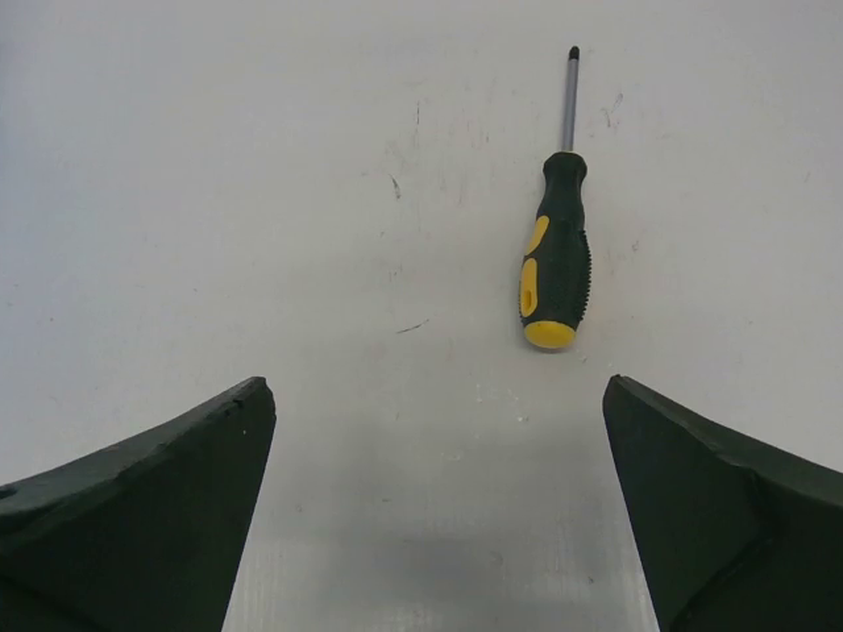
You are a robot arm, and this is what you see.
How far must the end effector move forward until its tips are level with the thin dark shaft seen at 556,256? I need it in centimeters. 7.0
Horizontal alignment with the thin dark shaft seen at 556,256 requires moving which way, left or right? right
